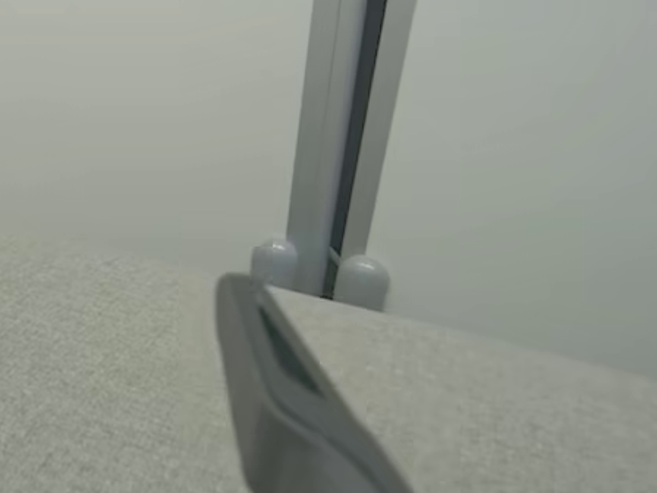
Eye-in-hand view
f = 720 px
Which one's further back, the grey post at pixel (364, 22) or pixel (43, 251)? The grey post at pixel (364, 22).
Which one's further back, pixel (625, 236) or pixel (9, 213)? Pixel (9, 213).
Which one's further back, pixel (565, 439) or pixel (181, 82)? Pixel (181, 82).
